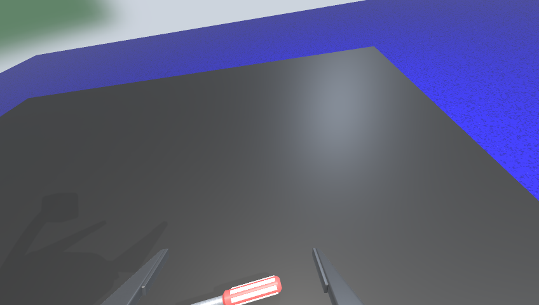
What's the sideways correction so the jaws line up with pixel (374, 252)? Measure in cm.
14.7 to the right
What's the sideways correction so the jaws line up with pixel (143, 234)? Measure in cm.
16.9 to the left
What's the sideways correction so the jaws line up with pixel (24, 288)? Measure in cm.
31.4 to the left
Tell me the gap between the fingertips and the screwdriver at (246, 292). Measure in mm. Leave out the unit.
166
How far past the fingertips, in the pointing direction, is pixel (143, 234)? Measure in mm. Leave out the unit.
204
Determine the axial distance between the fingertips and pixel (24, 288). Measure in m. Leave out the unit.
0.160
